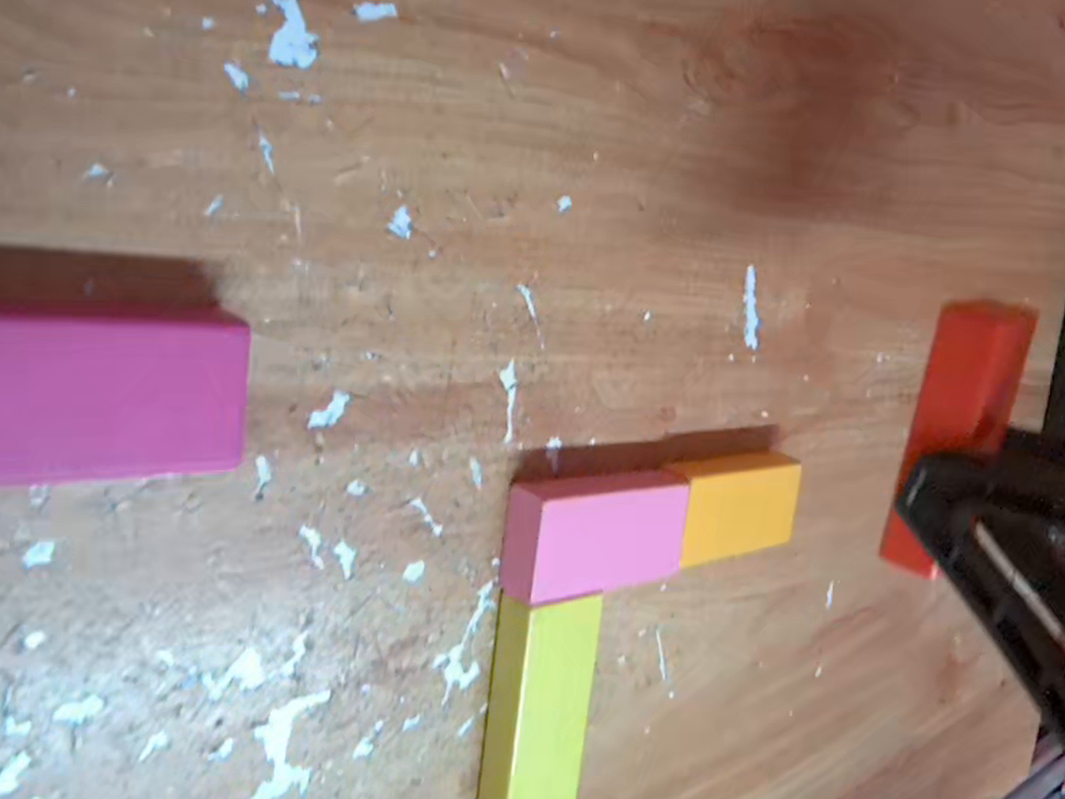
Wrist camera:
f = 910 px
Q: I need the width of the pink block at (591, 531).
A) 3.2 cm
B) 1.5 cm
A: A) 3.2 cm
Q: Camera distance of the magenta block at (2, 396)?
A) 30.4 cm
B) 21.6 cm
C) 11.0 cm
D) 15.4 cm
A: D) 15.4 cm
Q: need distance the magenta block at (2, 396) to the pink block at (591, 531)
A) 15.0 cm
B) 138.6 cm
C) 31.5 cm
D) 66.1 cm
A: A) 15.0 cm
